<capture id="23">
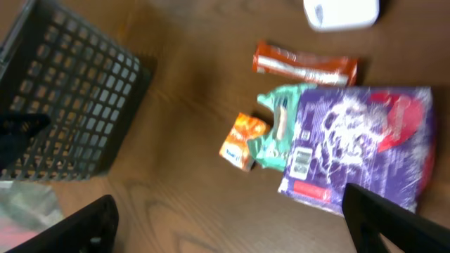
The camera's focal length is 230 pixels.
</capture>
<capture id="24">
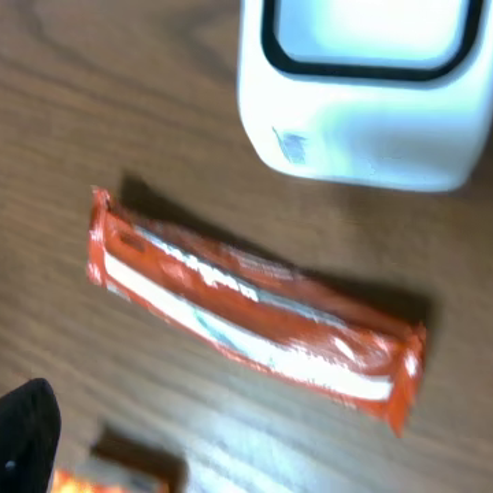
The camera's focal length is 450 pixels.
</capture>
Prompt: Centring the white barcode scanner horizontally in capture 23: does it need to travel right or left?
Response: left

